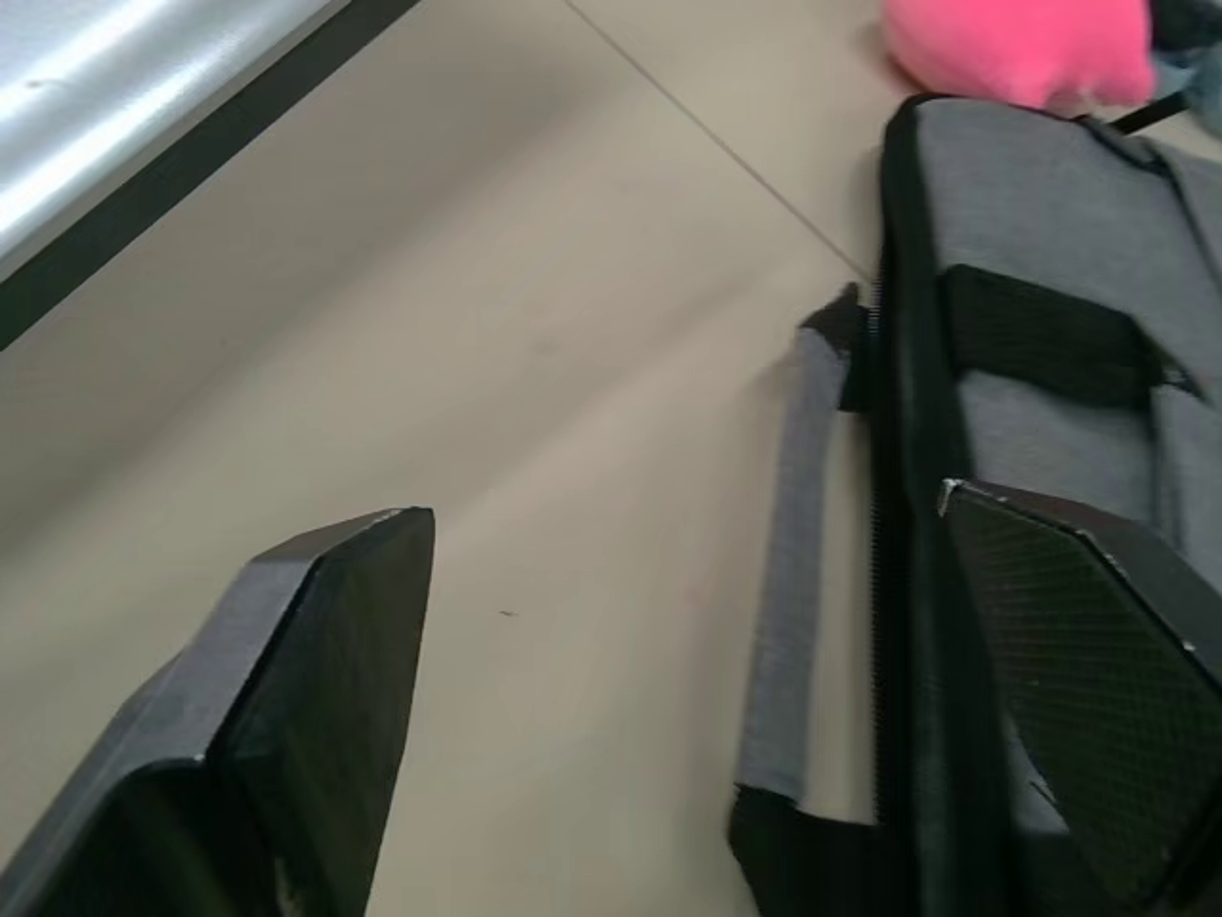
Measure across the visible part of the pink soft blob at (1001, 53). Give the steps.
Actual size: about 10.3 cm
Edges: (892, 53), (1148, 53)
Size in pixels = 1148 - 892 = 256 px
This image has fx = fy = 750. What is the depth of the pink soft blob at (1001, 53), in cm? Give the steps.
Distance = focal length * actual size / size in pixels = 750 * 10.3 / 256 = 30.2 cm
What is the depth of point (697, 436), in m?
0.205
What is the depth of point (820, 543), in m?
0.173
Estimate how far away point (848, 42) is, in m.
0.327
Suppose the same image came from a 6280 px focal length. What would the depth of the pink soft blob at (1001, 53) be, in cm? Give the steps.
Distance = focal length * actual size / size in pixels = 6280 * 10.3 / 256 = 252.7 cm
